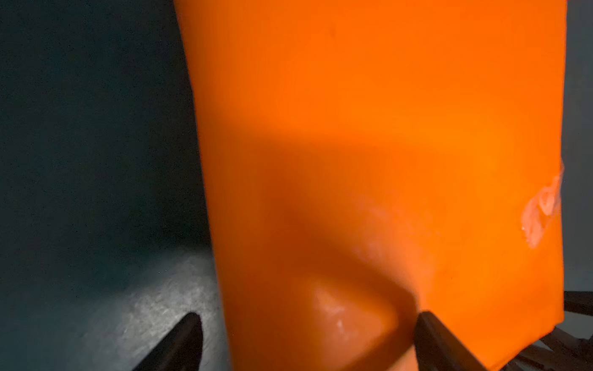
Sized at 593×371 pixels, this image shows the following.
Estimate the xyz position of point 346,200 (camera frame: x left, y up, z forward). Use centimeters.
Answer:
(-1.4, -0.4, 7.8)

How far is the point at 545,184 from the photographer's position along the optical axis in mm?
111

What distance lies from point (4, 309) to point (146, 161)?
0.072 m

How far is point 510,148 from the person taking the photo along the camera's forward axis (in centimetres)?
10.0

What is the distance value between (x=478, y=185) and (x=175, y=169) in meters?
0.124

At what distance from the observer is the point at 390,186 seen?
8.2 centimetres

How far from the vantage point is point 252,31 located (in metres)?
0.066

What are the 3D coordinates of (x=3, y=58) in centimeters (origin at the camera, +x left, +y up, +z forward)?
(10.7, 4.4, 10.5)

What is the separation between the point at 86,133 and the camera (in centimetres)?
11.8

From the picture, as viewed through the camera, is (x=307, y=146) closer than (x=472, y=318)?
Yes

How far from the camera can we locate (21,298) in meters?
0.117

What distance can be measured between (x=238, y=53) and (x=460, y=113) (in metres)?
0.071

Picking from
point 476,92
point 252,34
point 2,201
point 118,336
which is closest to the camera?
point 252,34

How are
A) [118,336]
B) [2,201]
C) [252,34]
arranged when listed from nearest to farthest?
[252,34] → [2,201] → [118,336]

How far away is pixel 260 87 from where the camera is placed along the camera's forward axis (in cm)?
6.8

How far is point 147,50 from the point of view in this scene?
12.1 cm

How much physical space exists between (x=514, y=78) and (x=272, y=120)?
3.55 inches

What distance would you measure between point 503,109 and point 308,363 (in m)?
0.101

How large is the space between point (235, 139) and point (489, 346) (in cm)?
11.8

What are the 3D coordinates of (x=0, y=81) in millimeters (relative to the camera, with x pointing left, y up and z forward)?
(108, 36, 106)

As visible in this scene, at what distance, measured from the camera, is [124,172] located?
0.124 metres

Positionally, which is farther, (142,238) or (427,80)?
(142,238)

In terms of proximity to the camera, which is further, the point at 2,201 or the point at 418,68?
the point at 2,201
